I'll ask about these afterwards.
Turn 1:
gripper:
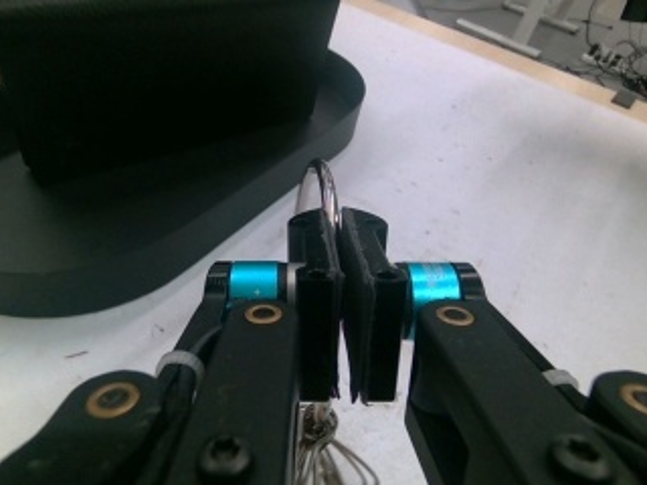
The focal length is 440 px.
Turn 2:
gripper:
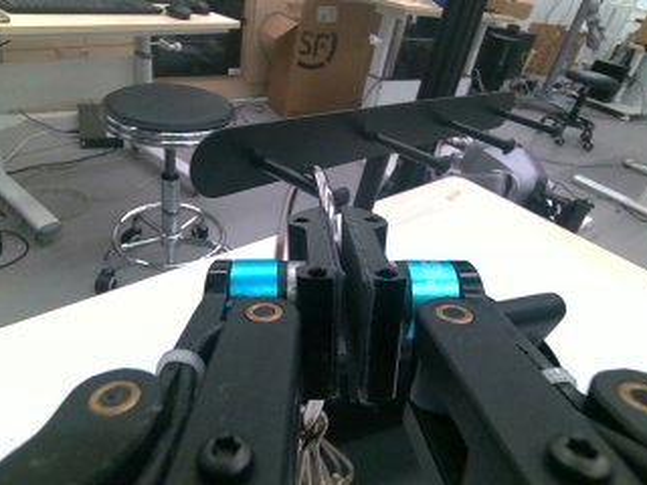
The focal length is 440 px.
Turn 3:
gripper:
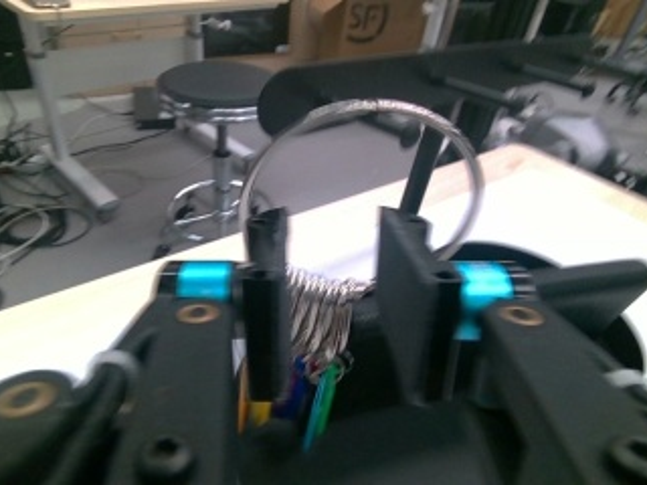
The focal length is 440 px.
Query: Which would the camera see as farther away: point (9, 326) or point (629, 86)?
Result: point (629, 86)
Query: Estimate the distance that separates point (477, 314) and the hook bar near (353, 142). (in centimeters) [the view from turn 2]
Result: 13.3
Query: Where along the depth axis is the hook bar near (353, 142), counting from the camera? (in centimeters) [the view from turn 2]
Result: 19.6
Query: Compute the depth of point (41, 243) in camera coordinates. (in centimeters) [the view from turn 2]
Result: 128.7
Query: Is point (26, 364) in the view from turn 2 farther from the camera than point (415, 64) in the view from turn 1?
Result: no
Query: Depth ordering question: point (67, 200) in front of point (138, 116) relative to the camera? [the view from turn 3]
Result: yes
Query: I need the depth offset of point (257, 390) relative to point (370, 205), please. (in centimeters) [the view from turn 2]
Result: -19.0
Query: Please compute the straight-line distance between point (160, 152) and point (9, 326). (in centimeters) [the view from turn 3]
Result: 162.9
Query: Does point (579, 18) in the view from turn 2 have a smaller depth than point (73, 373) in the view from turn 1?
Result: no
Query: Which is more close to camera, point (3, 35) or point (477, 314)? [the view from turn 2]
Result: point (477, 314)
